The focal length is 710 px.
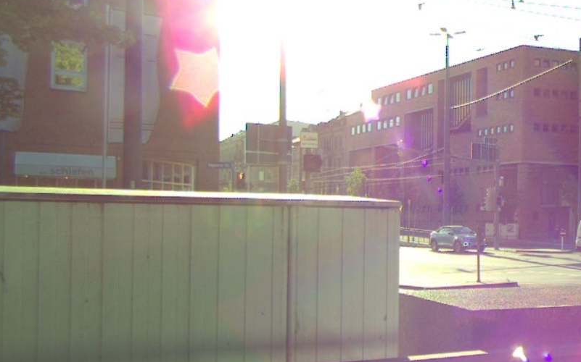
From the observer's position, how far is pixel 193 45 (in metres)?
29.0

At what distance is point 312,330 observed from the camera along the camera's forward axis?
1001 centimetres

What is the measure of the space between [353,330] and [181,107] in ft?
65.7

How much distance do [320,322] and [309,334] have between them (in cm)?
91

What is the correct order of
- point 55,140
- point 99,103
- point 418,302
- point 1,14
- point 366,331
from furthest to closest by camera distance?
point 55,140
point 99,103
point 1,14
point 418,302
point 366,331

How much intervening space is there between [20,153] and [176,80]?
5.81m

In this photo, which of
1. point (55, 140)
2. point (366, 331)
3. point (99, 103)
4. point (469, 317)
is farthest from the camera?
point (55, 140)

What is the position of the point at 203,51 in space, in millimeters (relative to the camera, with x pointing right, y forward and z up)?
(-3154, 29132, 4757)

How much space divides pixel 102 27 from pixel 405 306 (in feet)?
25.3

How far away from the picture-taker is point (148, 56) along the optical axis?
24024 mm

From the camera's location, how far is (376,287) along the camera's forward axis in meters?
15.4

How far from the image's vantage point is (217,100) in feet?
96.1

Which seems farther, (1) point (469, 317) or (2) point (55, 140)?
(2) point (55, 140)

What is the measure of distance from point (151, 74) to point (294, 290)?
1537 cm

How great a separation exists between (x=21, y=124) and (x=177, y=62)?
18.5 ft

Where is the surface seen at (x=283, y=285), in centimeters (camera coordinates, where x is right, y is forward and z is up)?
(-11, 1750, -242)

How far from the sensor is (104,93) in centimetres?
2359

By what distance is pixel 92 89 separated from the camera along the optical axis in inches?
1104

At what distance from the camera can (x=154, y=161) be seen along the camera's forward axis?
2958 cm

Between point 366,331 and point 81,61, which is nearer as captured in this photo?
point 366,331

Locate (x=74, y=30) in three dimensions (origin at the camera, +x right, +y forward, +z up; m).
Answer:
(-3.91, 14.84, 2.69)

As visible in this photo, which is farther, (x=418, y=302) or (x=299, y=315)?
(x=418, y=302)

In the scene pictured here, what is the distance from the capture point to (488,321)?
1057cm
